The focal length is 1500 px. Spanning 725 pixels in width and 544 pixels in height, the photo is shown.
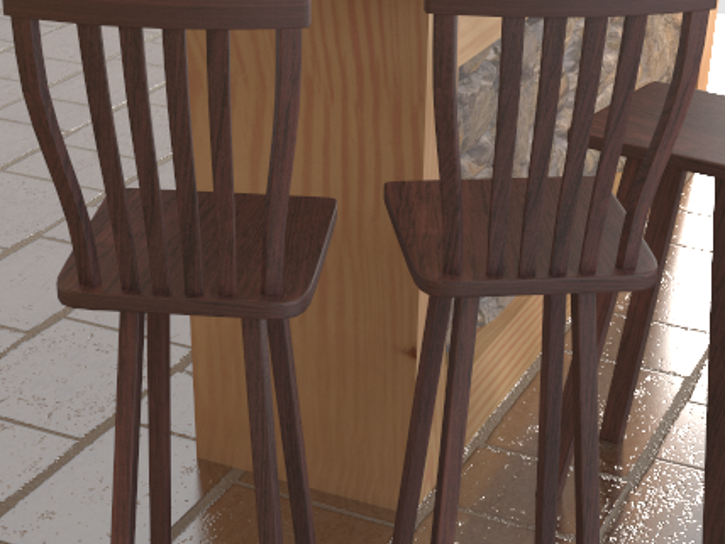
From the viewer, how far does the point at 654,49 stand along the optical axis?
4.56 m

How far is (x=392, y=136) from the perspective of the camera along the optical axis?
9.50 ft

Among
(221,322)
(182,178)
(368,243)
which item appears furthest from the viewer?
(221,322)

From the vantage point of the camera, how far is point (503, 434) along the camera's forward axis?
354cm

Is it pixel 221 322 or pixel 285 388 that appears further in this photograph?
pixel 221 322

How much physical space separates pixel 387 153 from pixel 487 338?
30.4 inches

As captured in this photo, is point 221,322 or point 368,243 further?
point 221,322

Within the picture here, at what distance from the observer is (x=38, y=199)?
484cm

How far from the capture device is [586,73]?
211cm

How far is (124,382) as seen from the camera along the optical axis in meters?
2.37

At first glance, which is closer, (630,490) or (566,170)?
(566,170)

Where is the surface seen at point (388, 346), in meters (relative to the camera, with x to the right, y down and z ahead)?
(0.05, 0.15, 3.08)

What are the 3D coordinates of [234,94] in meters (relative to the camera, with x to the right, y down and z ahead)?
(-0.25, -0.35, 3.01)

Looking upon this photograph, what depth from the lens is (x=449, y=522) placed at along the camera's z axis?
8.23 ft

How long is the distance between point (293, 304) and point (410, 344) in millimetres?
871

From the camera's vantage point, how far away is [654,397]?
12.2ft

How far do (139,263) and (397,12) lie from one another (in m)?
0.77

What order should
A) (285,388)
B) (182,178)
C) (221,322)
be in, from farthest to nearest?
(221,322), (285,388), (182,178)

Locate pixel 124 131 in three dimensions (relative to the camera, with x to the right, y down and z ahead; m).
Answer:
(-0.85, -0.50, 5.43)

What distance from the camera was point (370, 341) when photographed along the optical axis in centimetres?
310

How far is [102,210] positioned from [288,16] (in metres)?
0.67

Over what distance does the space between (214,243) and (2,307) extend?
1884 millimetres

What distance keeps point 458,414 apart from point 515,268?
282mm
